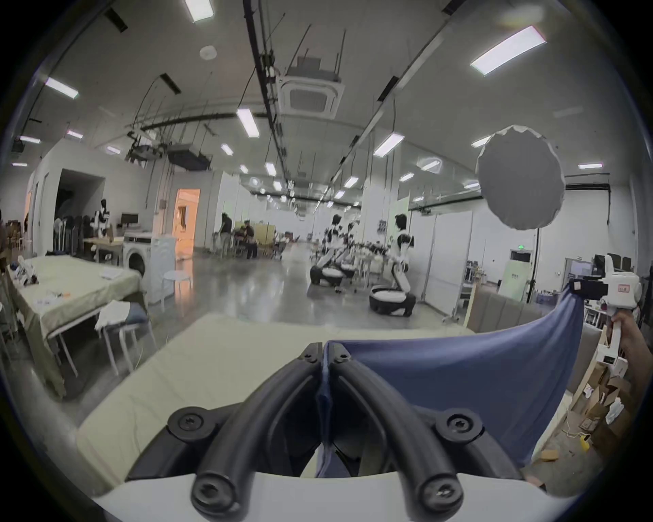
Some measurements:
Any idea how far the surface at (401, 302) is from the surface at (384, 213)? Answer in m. 4.37 m
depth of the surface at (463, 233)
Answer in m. 2.69 m
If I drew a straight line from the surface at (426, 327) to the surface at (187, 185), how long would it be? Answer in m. 8.75 m
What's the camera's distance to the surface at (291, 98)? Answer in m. 2.42 m
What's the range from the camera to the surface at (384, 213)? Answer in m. 6.38 m
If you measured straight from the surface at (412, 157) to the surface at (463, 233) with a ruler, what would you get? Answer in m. 5.89 m
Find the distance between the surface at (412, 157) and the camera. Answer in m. 6.86 m
